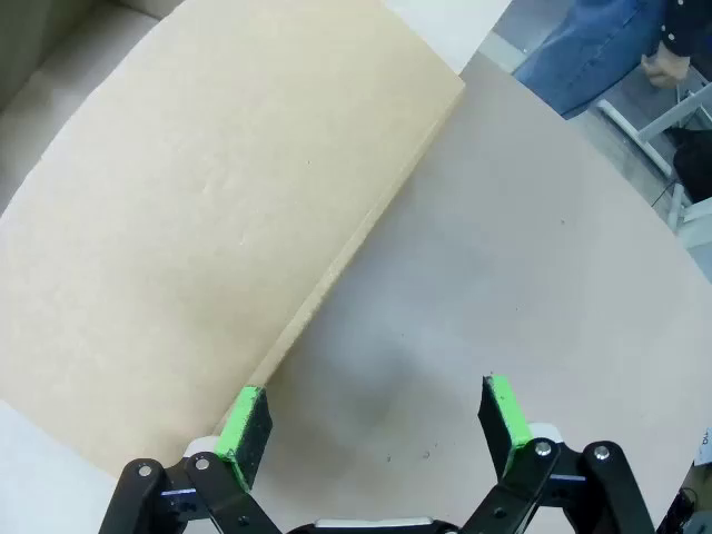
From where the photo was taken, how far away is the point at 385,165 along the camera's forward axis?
0.161 meters

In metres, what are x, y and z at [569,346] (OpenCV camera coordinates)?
(0.164, 0.054, 0.279)

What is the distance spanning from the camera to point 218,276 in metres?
0.138

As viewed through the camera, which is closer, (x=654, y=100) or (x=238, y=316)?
(x=238, y=316)

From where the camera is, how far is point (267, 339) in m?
0.146

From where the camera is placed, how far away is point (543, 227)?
0.956ft

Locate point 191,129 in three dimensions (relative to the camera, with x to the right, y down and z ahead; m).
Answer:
(-0.059, -0.053, 0.130)

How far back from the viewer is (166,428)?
0.435ft

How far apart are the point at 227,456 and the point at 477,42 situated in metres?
0.220

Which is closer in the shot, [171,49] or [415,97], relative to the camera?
[171,49]

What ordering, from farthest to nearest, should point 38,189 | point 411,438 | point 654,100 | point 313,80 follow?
1. point 654,100
2. point 411,438
3. point 313,80
4. point 38,189

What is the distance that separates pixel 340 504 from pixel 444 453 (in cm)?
7.9

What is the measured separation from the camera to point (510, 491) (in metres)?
0.079

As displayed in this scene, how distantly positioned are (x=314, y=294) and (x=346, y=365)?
115mm

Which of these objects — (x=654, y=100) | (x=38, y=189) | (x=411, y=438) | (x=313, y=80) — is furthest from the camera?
(x=654, y=100)

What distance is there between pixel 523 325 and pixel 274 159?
21.7 centimetres

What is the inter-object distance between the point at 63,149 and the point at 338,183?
107 millimetres

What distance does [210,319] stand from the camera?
0.138 metres

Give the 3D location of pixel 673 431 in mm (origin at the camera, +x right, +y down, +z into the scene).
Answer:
(308, 150, 283)

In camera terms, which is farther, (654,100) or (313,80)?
(654,100)

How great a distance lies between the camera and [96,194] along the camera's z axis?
0.118m

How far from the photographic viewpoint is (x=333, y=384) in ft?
0.830

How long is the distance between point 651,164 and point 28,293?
193.0cm
